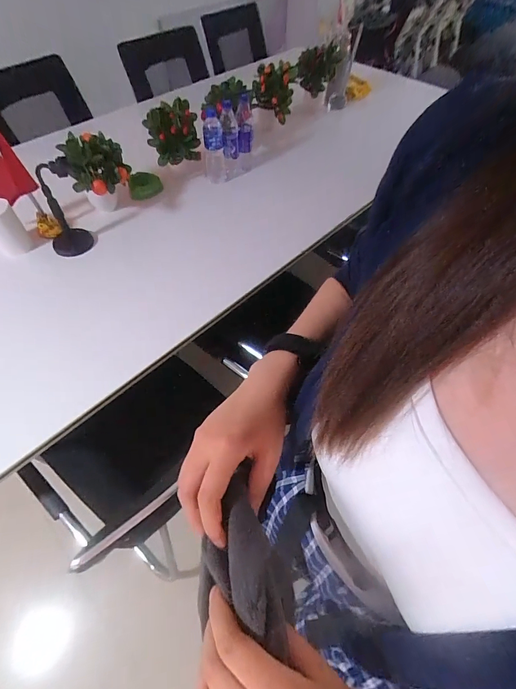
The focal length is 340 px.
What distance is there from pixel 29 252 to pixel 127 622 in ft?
5.921

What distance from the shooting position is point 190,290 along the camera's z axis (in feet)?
5.037

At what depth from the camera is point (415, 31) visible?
6.257 feet

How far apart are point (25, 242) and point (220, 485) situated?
102.8cm

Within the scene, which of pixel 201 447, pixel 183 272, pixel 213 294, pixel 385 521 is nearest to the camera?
pixel 385 521

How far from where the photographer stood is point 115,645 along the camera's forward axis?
5.345 feet

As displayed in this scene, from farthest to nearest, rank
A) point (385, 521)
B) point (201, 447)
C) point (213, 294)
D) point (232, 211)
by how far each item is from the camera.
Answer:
point (213, 294)
point (232, 211)
point (201, 447)
point (385, 521)

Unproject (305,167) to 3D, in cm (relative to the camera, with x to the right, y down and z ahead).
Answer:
(19.9, -73.9, 143.5)

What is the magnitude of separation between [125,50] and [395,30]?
140.6cm

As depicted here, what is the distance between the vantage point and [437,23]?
198.9 centimetres

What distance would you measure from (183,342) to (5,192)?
2.082ft

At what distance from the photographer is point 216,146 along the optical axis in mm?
1088

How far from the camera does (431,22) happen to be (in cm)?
195.5

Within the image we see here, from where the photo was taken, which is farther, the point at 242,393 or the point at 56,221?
the point at 56,221

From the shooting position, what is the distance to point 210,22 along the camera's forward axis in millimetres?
1426

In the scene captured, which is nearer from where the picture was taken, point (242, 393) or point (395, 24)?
point (242, 393)

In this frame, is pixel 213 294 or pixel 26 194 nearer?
pixel 26 194

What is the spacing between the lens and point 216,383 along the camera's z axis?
1111 millimetres

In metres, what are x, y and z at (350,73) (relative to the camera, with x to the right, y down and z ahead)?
(0.366, -1.076, 1.365)

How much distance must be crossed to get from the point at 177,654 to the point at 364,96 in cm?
270.6

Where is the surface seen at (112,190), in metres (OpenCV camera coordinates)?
(-0.425, -0.449, 1.007)

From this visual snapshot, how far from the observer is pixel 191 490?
0.871 feet

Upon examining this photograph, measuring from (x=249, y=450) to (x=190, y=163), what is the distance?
3.619ft
